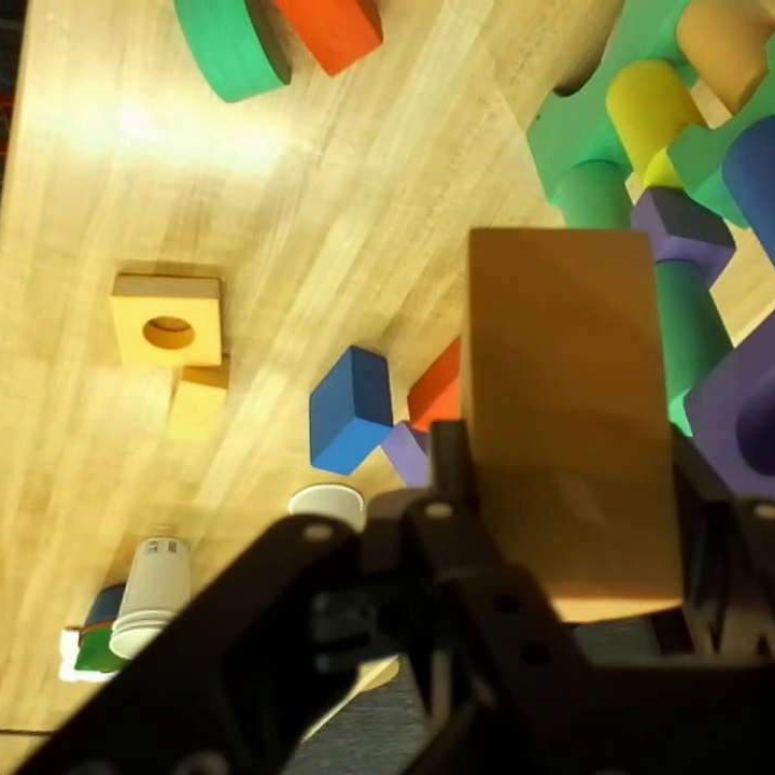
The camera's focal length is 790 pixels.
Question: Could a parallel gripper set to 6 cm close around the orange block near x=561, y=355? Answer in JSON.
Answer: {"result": true}

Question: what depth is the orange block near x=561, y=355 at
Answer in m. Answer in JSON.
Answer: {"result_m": 0.155}

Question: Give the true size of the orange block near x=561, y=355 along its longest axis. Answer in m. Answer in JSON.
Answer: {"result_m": 0.079}

